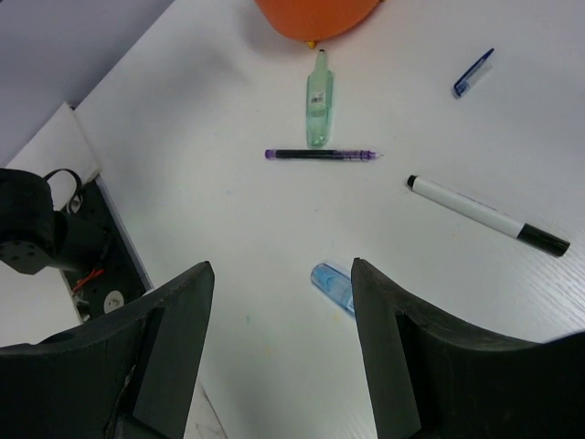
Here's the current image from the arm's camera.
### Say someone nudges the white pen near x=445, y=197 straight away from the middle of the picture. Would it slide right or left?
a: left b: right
b: right

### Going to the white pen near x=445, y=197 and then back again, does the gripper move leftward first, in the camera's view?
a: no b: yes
a: no

